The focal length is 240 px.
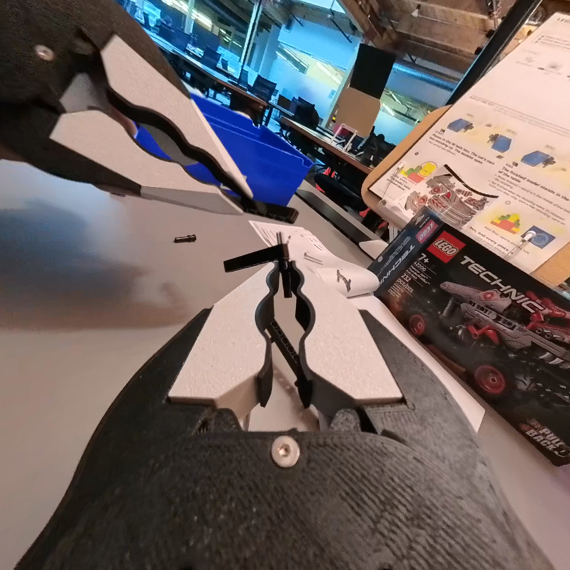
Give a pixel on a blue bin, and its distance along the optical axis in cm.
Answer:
(262,154), 38.4 cm

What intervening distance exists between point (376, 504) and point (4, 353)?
19.3 centimetres

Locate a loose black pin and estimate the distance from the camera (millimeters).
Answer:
[185,238], 273 millimeters

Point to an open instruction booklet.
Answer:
(327, 262)

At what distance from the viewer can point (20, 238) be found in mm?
188

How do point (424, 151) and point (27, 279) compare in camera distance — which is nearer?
point (27, 279)

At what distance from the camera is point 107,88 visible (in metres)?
0.123

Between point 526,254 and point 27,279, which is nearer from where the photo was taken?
point 27,279

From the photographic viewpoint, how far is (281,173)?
0.431 meters

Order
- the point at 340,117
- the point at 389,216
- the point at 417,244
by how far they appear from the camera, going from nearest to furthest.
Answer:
the point at 417,244, the point at 389,216, the point at 340,117

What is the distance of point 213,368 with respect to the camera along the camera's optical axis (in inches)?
2.80

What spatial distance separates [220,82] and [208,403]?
11.541 ft

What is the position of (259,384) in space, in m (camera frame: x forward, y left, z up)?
(0.071, 0.008, -0.029)

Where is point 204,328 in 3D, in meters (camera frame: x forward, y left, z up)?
(0.085, 0.029, -0.016)

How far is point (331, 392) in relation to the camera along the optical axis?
0.219ft

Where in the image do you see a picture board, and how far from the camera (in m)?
[493,154], 0.395 m

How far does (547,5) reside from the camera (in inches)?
133.87

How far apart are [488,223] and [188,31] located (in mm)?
6928

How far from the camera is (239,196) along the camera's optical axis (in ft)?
0.561

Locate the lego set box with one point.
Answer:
(493, 308)

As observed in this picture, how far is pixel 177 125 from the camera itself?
139 mm

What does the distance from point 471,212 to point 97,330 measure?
19.69 inches

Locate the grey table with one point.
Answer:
(92, 354)
